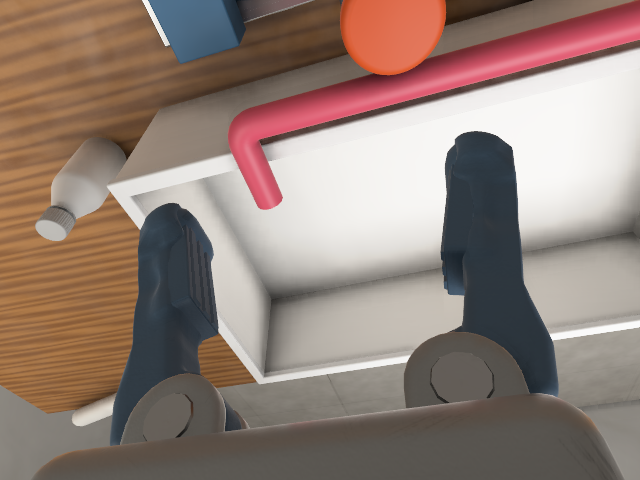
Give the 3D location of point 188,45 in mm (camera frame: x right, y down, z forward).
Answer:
(-97, -144, 302)

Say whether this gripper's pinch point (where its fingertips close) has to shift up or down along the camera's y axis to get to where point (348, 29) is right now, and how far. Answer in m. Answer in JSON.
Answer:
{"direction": "up", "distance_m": 0.075}

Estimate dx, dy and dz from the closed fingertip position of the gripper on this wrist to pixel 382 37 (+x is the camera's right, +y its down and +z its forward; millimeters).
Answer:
(27, -73, 50)

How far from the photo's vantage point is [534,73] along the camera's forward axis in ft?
0.802

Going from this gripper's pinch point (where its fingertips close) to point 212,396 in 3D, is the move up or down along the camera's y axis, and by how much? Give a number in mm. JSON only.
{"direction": "down", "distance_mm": 40}

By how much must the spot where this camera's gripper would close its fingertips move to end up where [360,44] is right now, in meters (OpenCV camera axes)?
(0.018, -0.071, 0.052)

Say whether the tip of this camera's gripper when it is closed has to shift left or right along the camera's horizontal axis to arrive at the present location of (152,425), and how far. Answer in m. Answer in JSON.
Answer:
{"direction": "left", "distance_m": 0.029}

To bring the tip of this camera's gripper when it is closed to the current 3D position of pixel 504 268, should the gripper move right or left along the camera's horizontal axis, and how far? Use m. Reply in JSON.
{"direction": "right", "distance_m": 0.036}

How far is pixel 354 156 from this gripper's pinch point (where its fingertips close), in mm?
309

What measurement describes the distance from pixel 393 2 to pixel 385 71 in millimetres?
27

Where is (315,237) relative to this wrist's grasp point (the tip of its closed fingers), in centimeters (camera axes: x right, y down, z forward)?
(-0.5, 0.9, 37.4)

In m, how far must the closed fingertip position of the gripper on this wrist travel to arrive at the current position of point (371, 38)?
0.091

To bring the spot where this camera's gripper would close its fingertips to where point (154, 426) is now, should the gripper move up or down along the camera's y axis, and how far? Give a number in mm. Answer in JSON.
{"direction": "down", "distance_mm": 45}

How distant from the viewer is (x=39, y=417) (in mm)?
1786

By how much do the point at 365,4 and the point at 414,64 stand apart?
1.32 inches

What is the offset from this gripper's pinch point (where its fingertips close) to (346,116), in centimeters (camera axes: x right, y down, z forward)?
(1.7, -6.3, 12.8)

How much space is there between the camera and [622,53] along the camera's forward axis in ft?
0.774

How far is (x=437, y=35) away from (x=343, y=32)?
4.0 centimetres

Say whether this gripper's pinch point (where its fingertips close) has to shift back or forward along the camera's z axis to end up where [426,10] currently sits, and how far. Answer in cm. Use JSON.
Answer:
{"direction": "forward", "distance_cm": 4.4}

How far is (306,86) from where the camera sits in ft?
1.086
